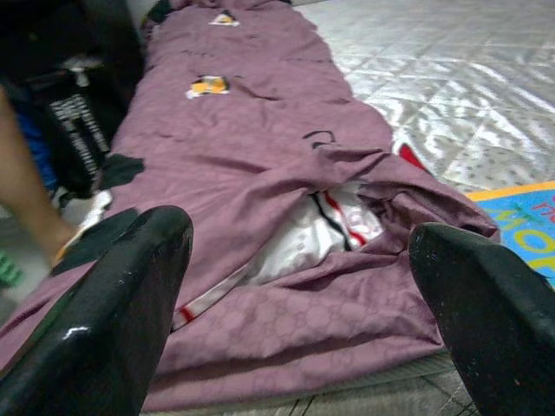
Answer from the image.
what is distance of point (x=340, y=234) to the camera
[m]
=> Its depth is about 0.32 m.
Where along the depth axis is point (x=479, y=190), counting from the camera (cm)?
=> Approximately 40 cm.
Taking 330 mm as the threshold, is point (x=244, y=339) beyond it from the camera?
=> No.
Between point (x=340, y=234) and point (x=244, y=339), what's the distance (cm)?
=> 13 cm
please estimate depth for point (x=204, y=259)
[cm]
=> Close to 27 cm.
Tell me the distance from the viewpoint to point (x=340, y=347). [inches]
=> Roughly 9 in.
